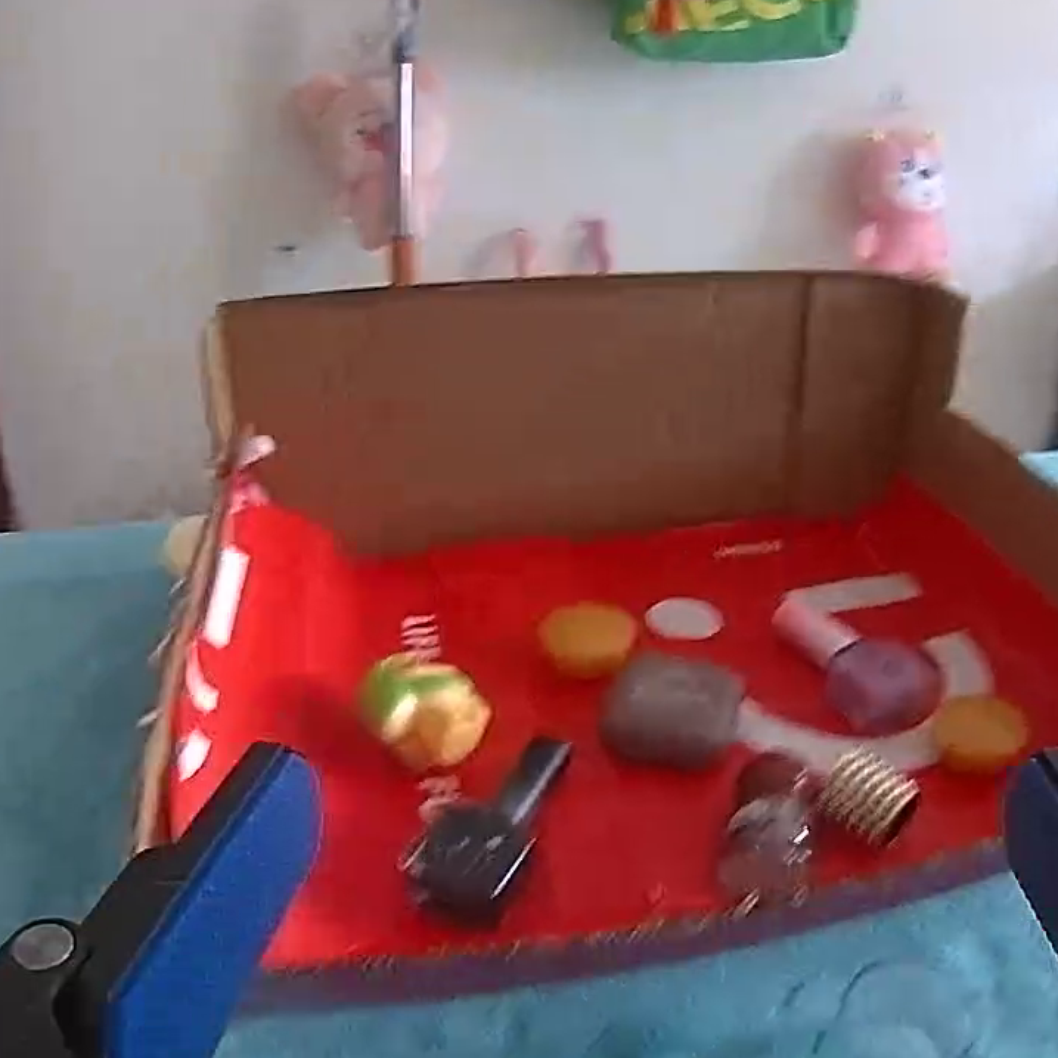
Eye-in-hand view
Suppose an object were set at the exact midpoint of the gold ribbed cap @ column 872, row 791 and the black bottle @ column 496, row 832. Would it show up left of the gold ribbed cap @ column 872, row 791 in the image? yes
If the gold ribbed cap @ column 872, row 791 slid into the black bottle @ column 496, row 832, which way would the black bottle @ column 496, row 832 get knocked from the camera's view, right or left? left
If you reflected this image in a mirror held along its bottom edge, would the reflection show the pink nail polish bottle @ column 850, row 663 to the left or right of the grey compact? right
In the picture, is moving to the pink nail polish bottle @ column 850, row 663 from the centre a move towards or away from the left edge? away from
